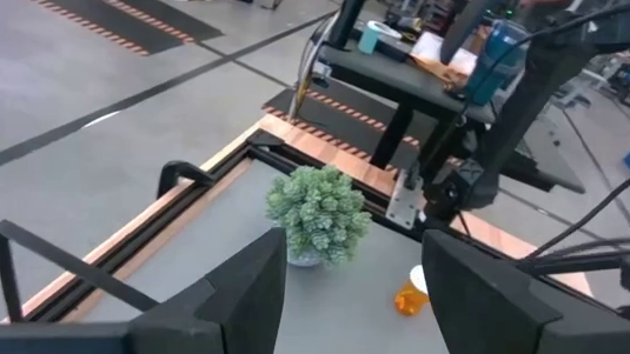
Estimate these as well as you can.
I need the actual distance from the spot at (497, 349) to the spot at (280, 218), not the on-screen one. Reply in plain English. The straight-line distance between the spot at (497, 349) and the spot at (280, 218) is 43 centimetres.
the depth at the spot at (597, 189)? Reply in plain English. The distance between the lens and the spot at (597, 189) is 323 centimetres.
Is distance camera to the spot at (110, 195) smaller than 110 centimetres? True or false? false
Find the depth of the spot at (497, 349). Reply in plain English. The picture puts the spot at (497, 349) at a depth of 7 centimetres.
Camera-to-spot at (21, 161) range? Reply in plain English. The range from the camera to the spot at (21, 161) is 160 centimetres.
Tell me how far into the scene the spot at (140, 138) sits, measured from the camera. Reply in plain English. The spot at (140, 138) is at a depth of 195 centimetres.
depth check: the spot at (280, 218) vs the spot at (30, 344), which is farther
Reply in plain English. Of the spot at (280, 218) and the spot at (30, 344), the more remote from the camera is the spot at (280, 218).
